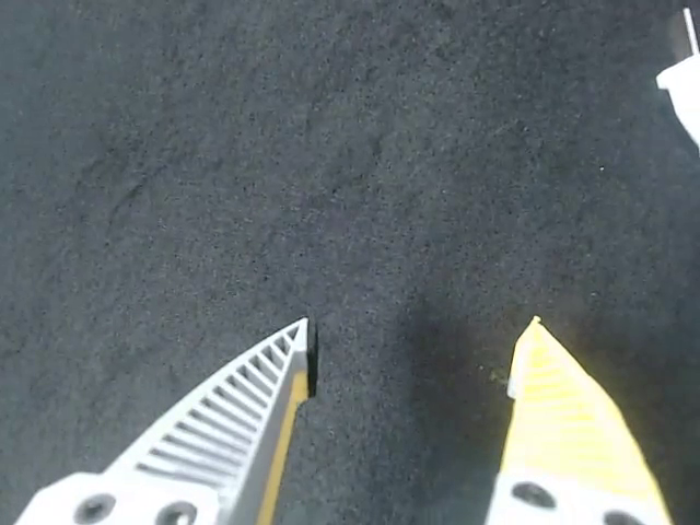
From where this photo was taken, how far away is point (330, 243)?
About 0.168 metres
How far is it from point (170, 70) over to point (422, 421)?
About 0.160 metres
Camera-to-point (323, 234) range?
About 0.169 metres
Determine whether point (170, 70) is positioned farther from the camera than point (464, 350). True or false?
True
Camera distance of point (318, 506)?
About 0.154 metres
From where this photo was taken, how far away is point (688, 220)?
About 0.142 metres
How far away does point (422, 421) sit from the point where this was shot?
About 0.151 metres
